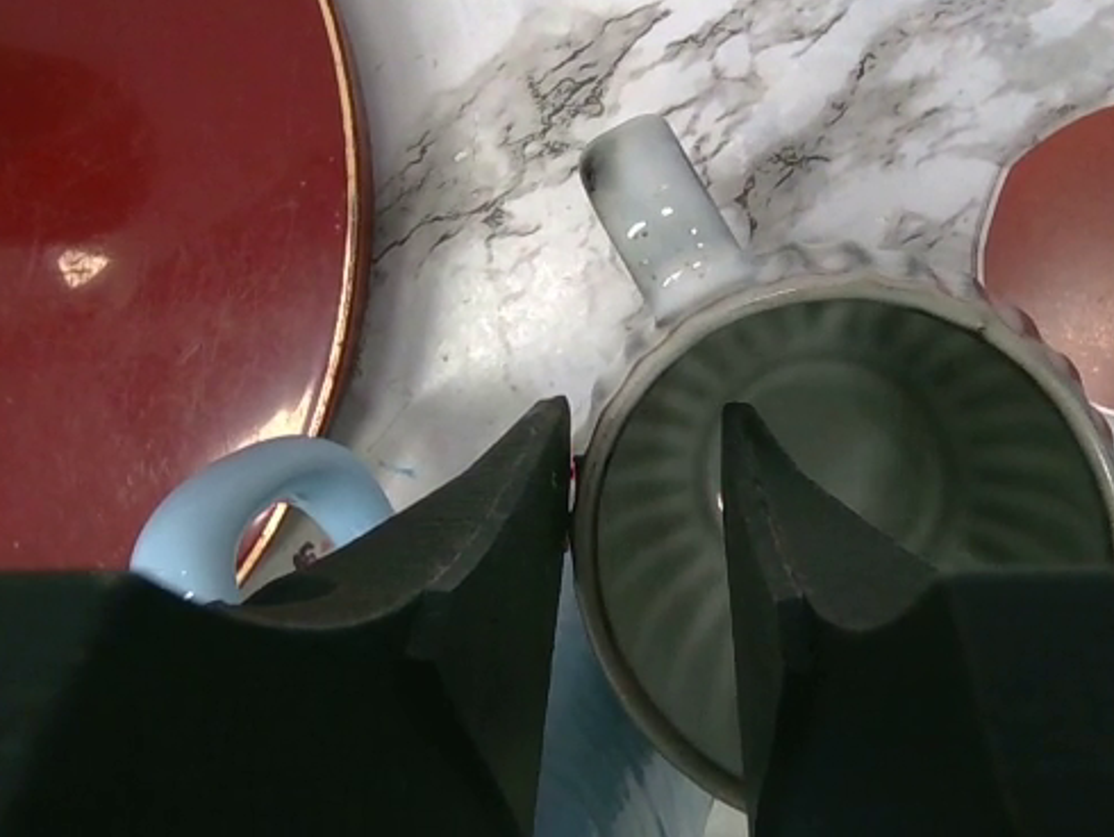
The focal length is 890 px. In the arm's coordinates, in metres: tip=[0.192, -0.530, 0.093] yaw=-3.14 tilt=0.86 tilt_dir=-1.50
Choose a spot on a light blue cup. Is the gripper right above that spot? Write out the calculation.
Light blue cup: at (605, 788)
Going straight down, the gripper lands at: (646, 421)
Offset right in the picture ≈ -0.008 m
Offset up in the picture ≈ -0.066 m
Picture right, in the arm's axes = (cos(yaw), sin(yaw)) = (cos(-3.14), sin(-3.14)) = (-1.000, -0.002)
Picture up, in the arm's axes = (-sin(yaw), cos(yaw)) = (0.002, -1.000)
Move = offset right × picture right + offset up × picture up = -0.008 × (-1.000, -0.002) + (-0.066) × (0.002, -1.000) = (0.008, 0.066) m
New position = tip + move = (0.192, -0.530) + (0.008, 0.066) = (0.200, -0.464) m
Length of the move = √(0.008² + 0.066²) = 0.066 m
Lined up (within 0.02 m)? 0.066 ≥ 0.02, so no
